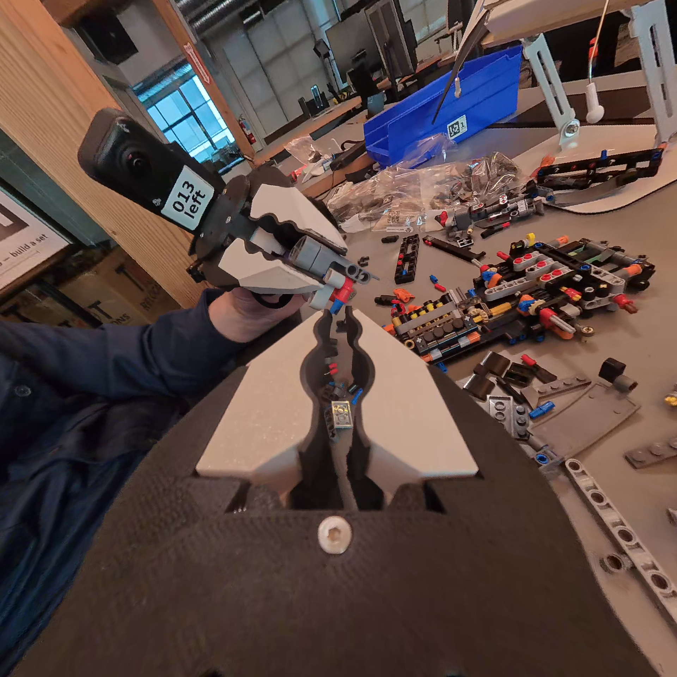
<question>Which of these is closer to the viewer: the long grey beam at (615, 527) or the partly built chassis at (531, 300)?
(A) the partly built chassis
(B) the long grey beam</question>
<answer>(B) the long grey beam</answer>
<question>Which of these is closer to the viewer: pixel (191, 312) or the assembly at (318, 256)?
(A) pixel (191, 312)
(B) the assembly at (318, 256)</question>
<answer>(B) the assembly at (318, 256)</answer>
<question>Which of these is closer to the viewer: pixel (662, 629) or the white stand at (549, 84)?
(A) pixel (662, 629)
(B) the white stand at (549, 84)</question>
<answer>(A) pixel (662, 629)</answer>
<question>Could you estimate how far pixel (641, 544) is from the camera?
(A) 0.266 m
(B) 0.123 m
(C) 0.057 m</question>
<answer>(B) 0.123 m</answer>
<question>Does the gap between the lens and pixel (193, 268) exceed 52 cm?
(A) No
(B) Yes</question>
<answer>(B) Yes</answer>
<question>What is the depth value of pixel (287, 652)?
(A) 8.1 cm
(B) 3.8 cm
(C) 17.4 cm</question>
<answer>(B) 3.8 cm</answer>
